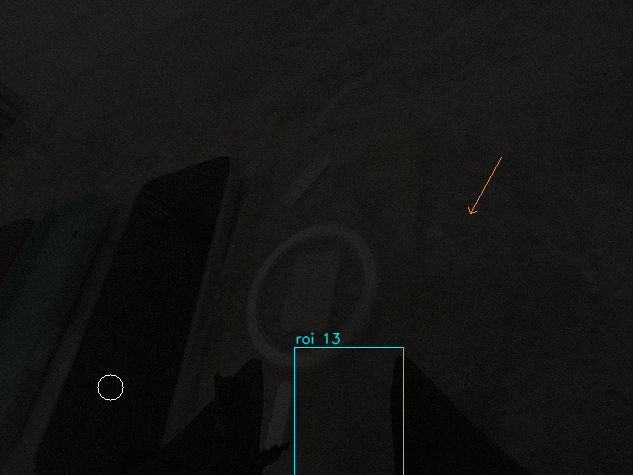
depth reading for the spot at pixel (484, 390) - 101 millimeters
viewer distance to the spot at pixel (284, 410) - 124 millimeters
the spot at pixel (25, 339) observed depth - 213 millimeters
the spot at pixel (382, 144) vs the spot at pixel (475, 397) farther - the spot at pixel (382, 144)
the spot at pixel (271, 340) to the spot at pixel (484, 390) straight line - 72 millimeters
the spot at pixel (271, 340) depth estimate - 140 millimeters
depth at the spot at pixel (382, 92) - 184 millimeters
